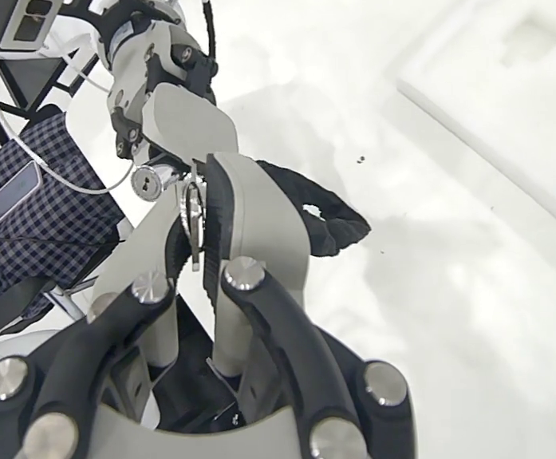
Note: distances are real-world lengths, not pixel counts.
[INFO] d(the spot at (x=406, y=37), the spot at (x=148, y=167)): 38.0 cm
[INFO] distance camera to the spot at (x=31, y=240): 69.2 cm
[INFO] relative depth the spot at (x=190, y=402) wrt the spot at (x=44, y=140): 13.8 cm
[INFO] viewer distance to the spot at (x=406, y=37): 44.6 cm
[INFO] the spot at (x=538, y=291) distance to camera: 40.2 cm
[INFO] distance camera to the spot at (x=431, y=207): 43.5 cm
[INFO] depth reading for the spot at (x=148, y=167): 20.3 cm
